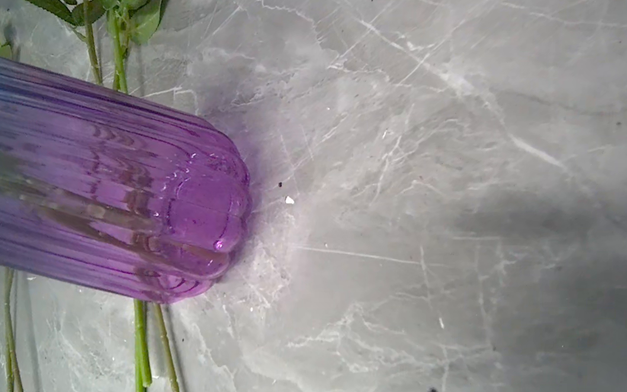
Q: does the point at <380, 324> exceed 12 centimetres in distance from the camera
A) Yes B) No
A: A
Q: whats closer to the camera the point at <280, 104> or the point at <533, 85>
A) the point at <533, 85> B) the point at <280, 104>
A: A
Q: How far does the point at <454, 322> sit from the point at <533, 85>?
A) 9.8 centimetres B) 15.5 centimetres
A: A
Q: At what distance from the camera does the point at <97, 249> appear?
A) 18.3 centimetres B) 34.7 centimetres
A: A
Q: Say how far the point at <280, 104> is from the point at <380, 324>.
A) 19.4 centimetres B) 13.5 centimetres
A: B
